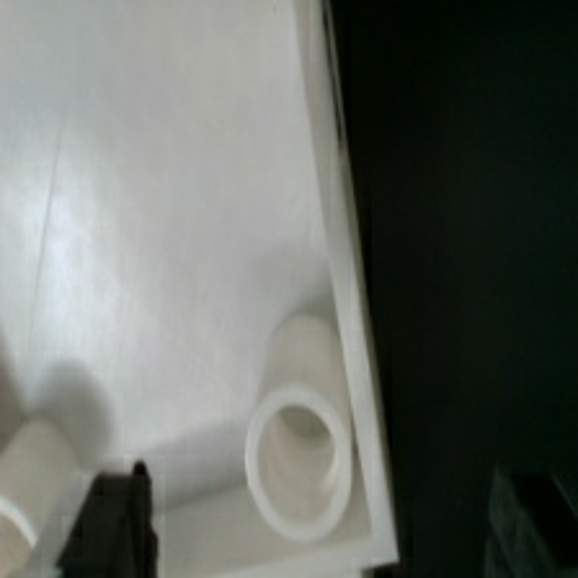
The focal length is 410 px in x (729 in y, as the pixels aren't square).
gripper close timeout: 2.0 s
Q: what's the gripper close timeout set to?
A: 2.0 s
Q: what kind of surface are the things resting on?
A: smooth white surface with a raised edge
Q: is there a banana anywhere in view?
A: No, there's no banana in view.
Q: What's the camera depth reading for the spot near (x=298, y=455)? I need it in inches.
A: The spot near (x=298, y=455) lies at roughly 5.5 in from the camera.
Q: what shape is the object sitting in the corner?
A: hollow cylinder, like a short tube
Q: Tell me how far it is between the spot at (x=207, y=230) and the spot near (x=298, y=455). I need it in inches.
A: The real-world distance between the spot at (x=207, y=230) and the spot near (x=298, y=455) is approximately 2.1 in.
